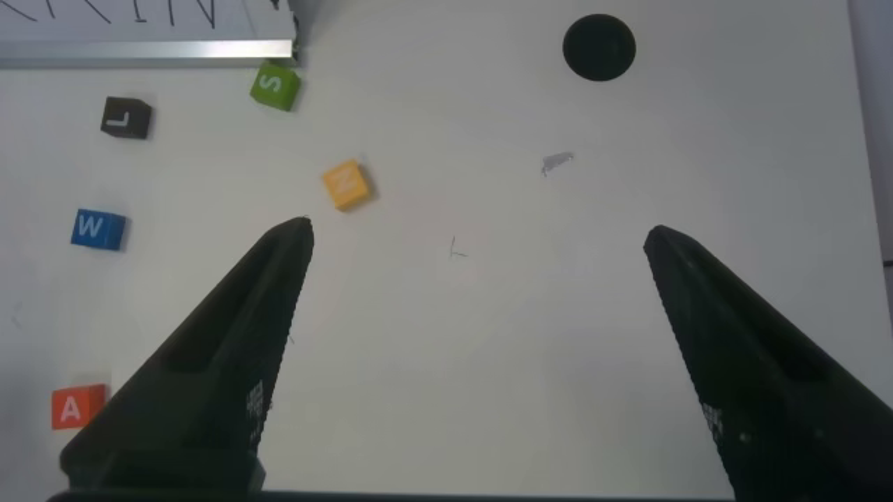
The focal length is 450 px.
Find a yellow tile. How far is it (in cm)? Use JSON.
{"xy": [346, 184], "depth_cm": 35.0}
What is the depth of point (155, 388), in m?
0.072
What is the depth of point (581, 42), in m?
0.368
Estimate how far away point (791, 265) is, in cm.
34.2
